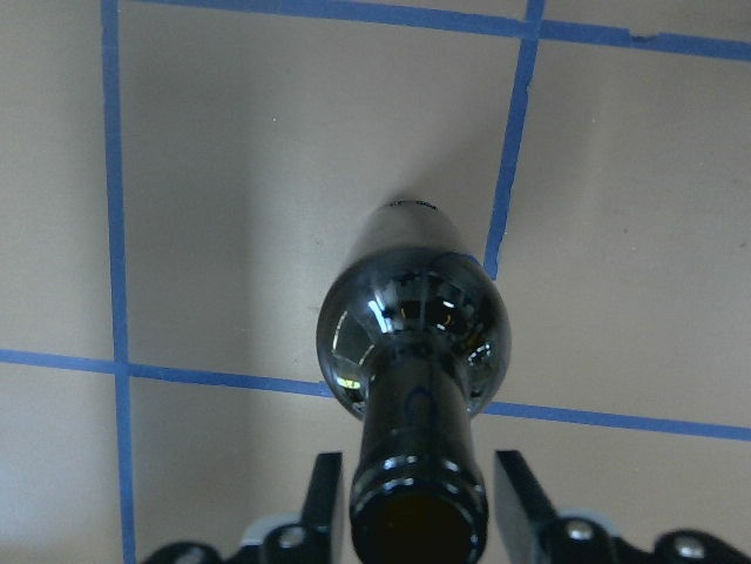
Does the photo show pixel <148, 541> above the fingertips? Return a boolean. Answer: False.
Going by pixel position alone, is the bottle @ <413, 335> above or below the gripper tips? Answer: In the 2D image, the bottle @ <413, 335> is above the gripper tips.
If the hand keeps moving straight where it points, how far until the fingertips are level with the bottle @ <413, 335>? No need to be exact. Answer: The approach depth from the fingertips to the bottle @ <413, 335> is about 1 in.
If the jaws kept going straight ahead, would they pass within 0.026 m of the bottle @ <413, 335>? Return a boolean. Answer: false
